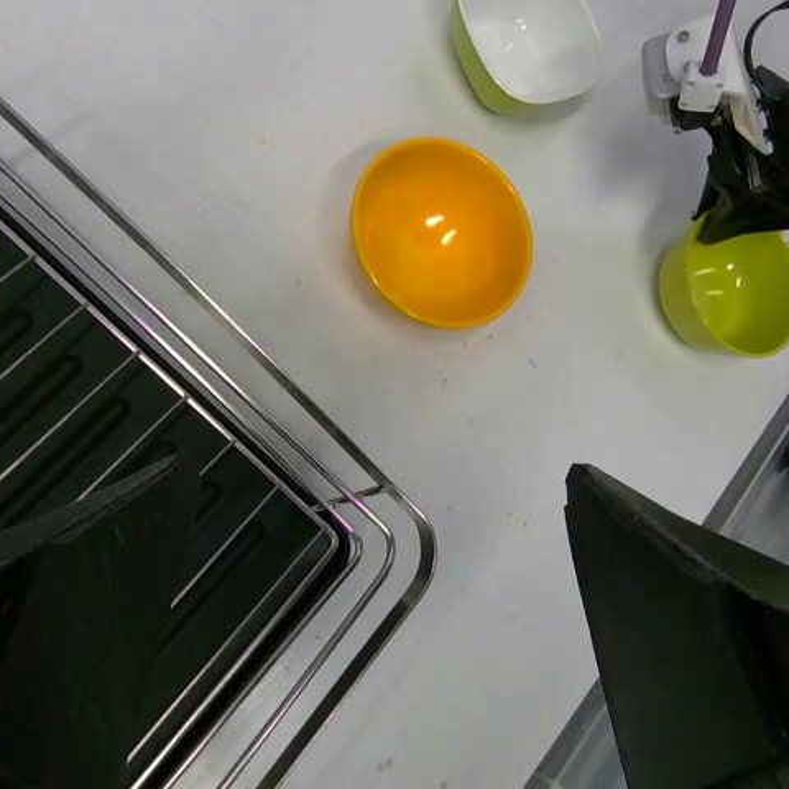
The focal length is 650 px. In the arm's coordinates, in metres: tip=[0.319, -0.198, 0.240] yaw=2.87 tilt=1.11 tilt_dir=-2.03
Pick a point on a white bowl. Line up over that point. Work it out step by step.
White bowl: pixel (528, 46)
Spot straight below the gripper: (259, 500)
Gap right in the picture: about 0.179 m
Gap up in the picture: about 0.335 m
Picture right, in the arm's axes = (cos(yaw), sin(yaw)) = (cos(2.87), sin(2.87)) = (-0.963, 0.268)
Picture up, in the arm's axes = (-sin(yaw), cos(yaw)) = (-0.268, -0.963)
Move = gap right * picture right + gap up * picture up = 0.179 * (-0.963, 0.268) + 0.335 * (-0.268, -0.963) = (-0.262, -0.275) m
New position = tip + move = (0.319, -0.198) + (-0.262, -0.275) = (0.057, -0.473) m
Length of the move = sqrt((-0.262)^2 + (-0.275)^2) = 0.380 m
Lined up before moving (within 0.02 m)? 0.380 >= 0.02, so no
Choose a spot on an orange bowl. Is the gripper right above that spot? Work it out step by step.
Orange bowl: pixel (441, 230)
Spot straight below the gripper: (259, 500)
Gap right in the picture: about 0.103 m
Gap up in the picture: about 0.169 m
Picture right, in the arm's axes = (cos(yaw), sin(yaw)) = (cos(2.87), sin(2.87)) = (-0.963, 0.268)
Picture up, in the arm's axes = (-sin(yaw), cos(yaw)) = (-0.268, -0.963)
Move = gap right * picture right + gap up * picture up = 0.103 * (-0.963, 0.268) + 0.169 * (-0.268, -0.963) = (-0.144, -0.135) m
New position = tip + move = (0.319, -0.198) + (-0.144, -0.135) = (0.175, -0.333) m
Length of the move = sqrt((-0.144)^2 + (-0.135)^2) = 0.197 m
Lined up (within 0.02 m)? 0.197 >= 0.02, so no
